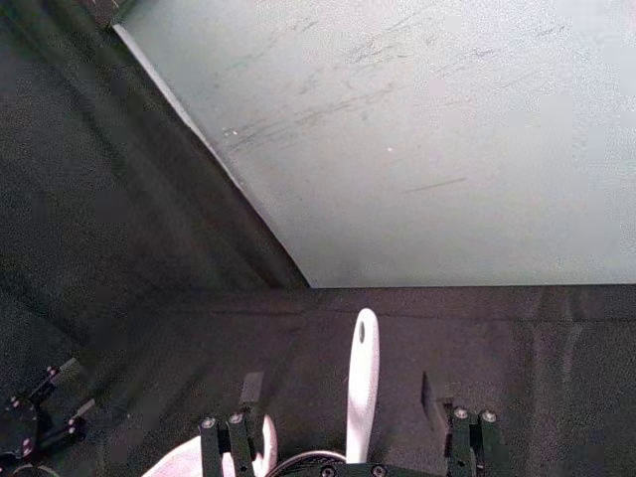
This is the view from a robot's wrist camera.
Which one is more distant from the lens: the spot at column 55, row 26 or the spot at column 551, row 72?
spot at column 55, row 26

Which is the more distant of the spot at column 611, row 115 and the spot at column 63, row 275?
spot at column 63, row 275

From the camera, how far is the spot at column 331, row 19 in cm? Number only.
57.7

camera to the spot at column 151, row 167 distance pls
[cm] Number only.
86.0

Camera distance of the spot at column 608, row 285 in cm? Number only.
30.9

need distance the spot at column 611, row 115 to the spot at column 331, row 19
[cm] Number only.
40.1

